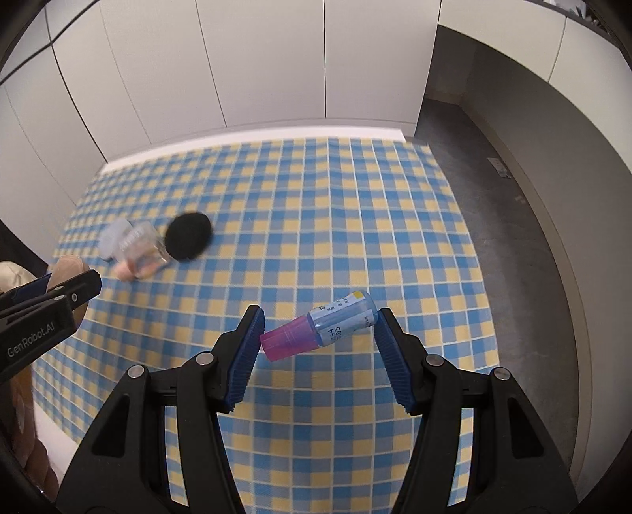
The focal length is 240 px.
How long would a straight line from the surface at (237,272) to the blue-and-yellow checked tablecloth located at (356,198) be? No need to be exact.

136 millimetres

Would the blue-and-yellow checked tablecloth located at (356,198) be more than 100 millimetres from the camera in this shot? (Y/N)

Y

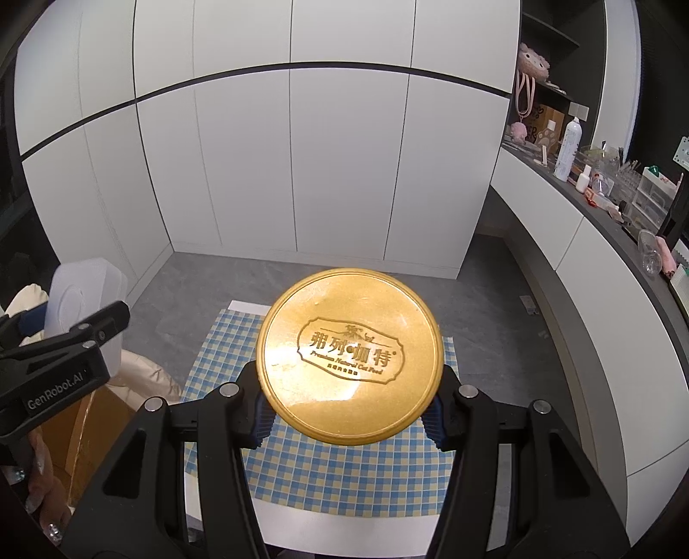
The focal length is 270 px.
How long would a straight line from the gold-lidded cat-food can located at (351,354) to the surface at (235,335) be? No need to be exact.

588 millimetres

Would the gold-lidded cat-food can located at (351,354) be more than 30 millimetres from the camera in this shot? (Y/N)

Y

